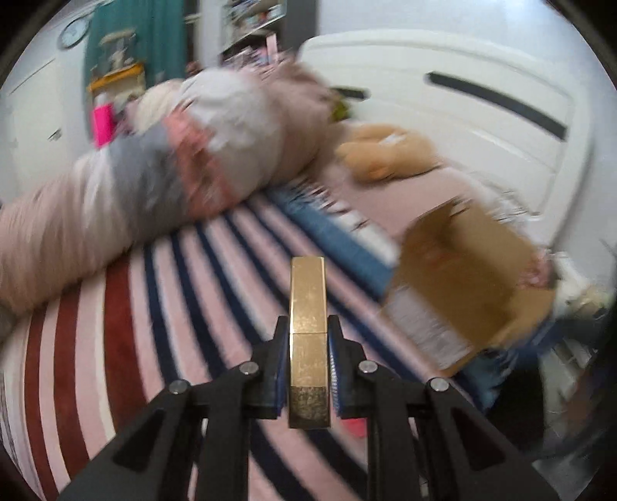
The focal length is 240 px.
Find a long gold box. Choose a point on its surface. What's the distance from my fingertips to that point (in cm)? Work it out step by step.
Where the fingertips would meet: pixel (307, 322), depth ≈ 13.1 cm
Long gold box: pixel (307, 308), depth ≈ 11.3 cm
Ahead = object depth - fingertip depth = 11.3 - 13.1 = -1.8 cm
Right of the fingertips ≈ 0.0 cm
Down from the fingertips ≈ -1.2 cm
Straight-line distance = √(ahead² + right² + down²) = √((-1.8)² + 0.0² + (-1.2)²) = 2.2 cm
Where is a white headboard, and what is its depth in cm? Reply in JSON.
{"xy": [463, 96], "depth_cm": 50.8}
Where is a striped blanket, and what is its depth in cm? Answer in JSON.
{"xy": [154, 328], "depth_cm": 31.8}
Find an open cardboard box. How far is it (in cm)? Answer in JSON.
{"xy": [463, 285], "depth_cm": 18.7}
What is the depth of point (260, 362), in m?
0.087
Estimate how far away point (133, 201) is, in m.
0.376
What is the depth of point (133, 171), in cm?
36.4
